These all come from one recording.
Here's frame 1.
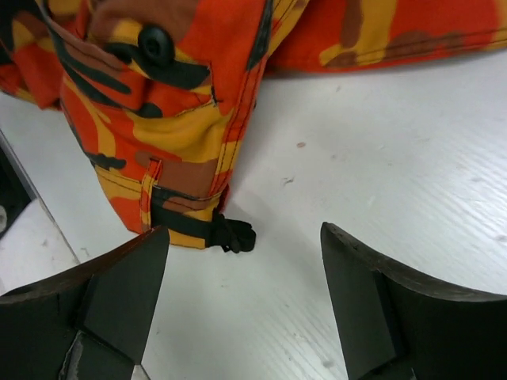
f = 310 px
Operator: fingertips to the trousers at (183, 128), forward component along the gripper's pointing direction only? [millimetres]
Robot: Approx. 59 millimetres.
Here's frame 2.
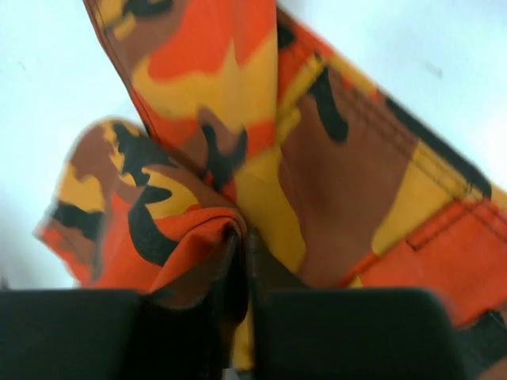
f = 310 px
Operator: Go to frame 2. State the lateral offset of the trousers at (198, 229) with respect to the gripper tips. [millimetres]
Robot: Left: 22 millimetres.
